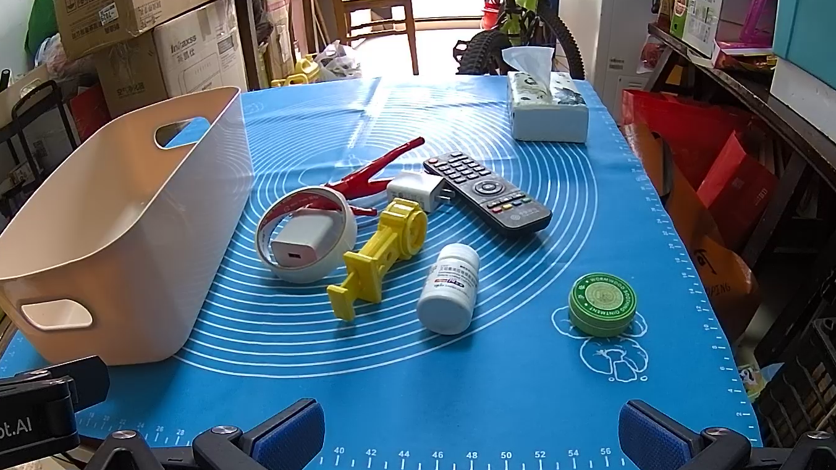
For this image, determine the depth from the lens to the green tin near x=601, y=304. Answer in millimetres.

Approximately 318 mm.

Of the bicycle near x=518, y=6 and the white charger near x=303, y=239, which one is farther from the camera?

The bicycle.

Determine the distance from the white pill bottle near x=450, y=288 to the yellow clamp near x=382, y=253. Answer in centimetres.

Approximately 6.8 cm.

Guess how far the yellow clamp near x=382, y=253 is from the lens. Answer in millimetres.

Approximately 336 mm.

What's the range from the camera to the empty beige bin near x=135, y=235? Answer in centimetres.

Approximately 22.7 cm.

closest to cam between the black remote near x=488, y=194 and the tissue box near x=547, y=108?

The black remote.

